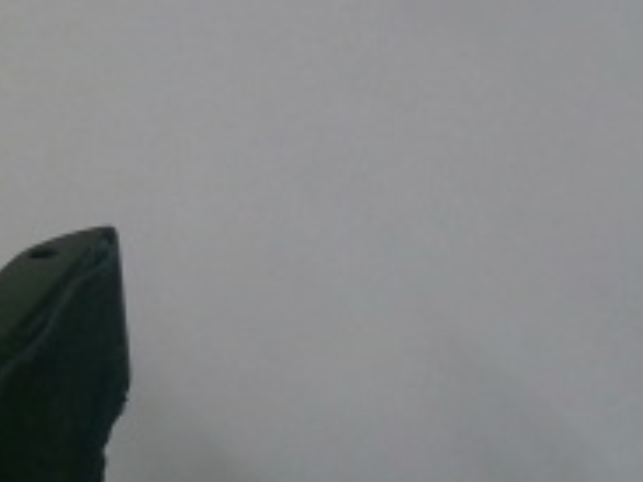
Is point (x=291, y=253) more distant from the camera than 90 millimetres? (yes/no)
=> Yes
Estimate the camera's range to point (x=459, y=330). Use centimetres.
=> 17.3 centimetres
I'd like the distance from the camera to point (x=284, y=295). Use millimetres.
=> 166 millimetres
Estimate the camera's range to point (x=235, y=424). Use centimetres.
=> 14.2 centimetres
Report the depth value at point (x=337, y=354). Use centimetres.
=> 15.9 centimetres
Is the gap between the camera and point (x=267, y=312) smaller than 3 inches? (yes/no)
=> No
